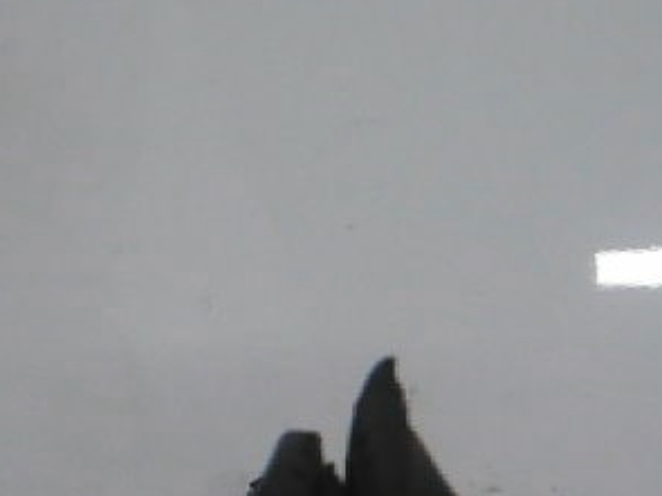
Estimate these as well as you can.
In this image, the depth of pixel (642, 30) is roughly 36.2 cm.
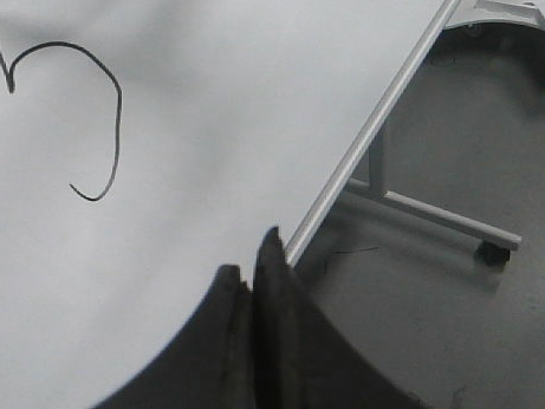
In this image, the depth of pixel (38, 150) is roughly 35.7 cm.
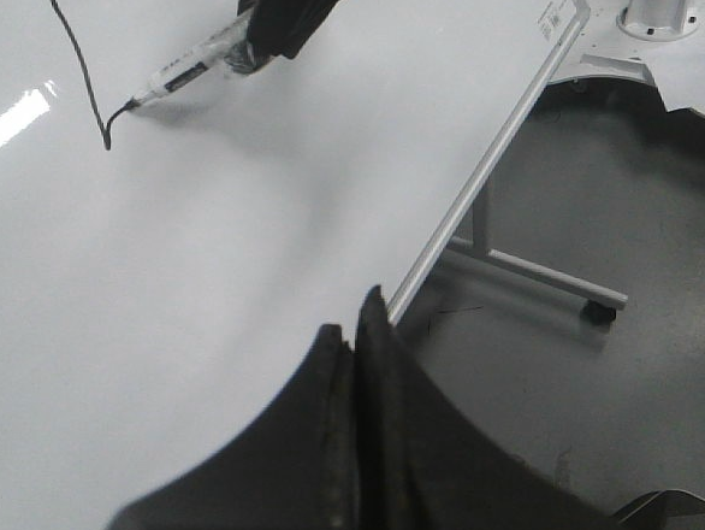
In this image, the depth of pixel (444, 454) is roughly 7.6 cm.
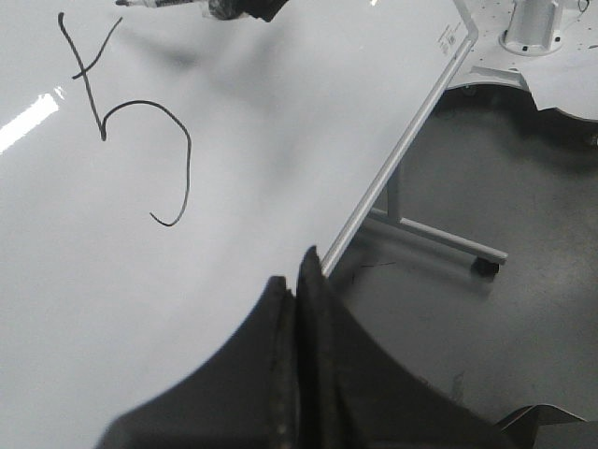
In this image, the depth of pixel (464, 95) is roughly 180.4 cm.
